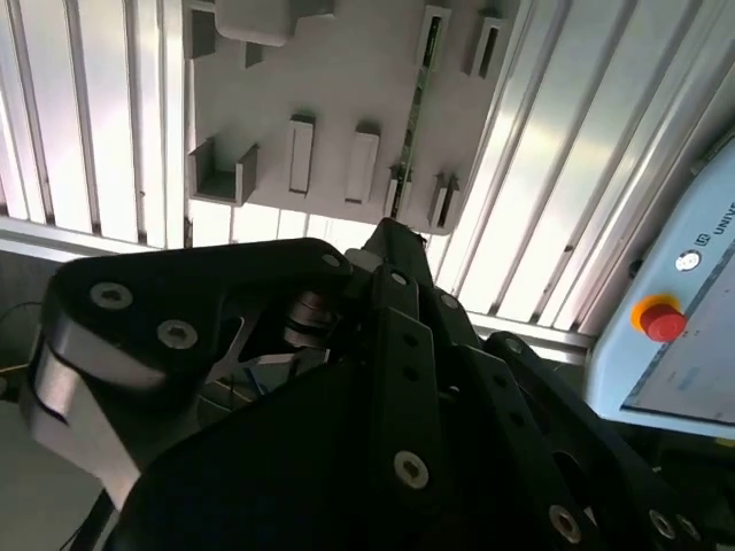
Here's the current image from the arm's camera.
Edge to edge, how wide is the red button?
1 in
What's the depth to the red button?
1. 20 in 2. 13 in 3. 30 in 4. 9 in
2.
